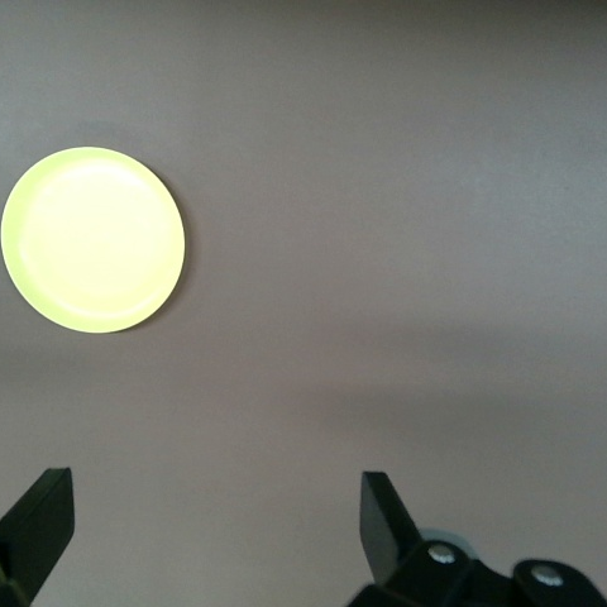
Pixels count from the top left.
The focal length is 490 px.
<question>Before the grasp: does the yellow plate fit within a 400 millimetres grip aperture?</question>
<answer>yes</answer>
